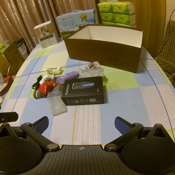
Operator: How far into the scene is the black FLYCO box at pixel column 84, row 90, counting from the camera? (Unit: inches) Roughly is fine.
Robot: 12 inches
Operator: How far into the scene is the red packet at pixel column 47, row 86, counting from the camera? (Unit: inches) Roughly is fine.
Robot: 14 inches
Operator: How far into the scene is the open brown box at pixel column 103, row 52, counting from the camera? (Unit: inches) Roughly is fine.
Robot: 15 inches
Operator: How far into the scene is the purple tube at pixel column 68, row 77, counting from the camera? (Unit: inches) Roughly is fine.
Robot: 14 inches
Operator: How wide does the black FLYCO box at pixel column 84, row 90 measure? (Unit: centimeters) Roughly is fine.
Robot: 9 centimeters
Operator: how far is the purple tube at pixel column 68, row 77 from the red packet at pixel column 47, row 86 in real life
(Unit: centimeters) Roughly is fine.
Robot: 8 centimeters
